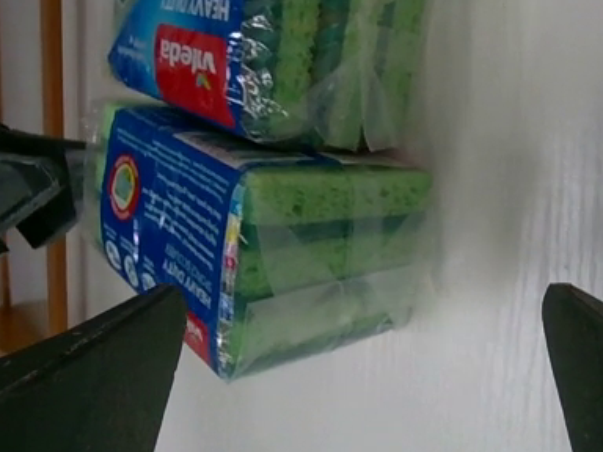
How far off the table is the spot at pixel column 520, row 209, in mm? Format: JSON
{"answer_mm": 0}
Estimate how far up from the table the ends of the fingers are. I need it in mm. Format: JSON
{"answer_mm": 62}
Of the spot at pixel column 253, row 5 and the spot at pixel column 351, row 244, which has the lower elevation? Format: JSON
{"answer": "spot at pixel column 351, row 244"}
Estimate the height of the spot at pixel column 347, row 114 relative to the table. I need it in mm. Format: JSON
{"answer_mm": 32}
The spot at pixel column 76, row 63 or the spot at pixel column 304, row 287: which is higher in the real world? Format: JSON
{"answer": "spot at pixel column 304, row 287"}
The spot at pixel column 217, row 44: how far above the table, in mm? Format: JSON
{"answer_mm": 67}
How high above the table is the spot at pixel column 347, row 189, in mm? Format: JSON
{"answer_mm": 39}
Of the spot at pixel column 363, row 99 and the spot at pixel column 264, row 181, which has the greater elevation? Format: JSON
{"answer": "spot at pixel column 264, row 181"}
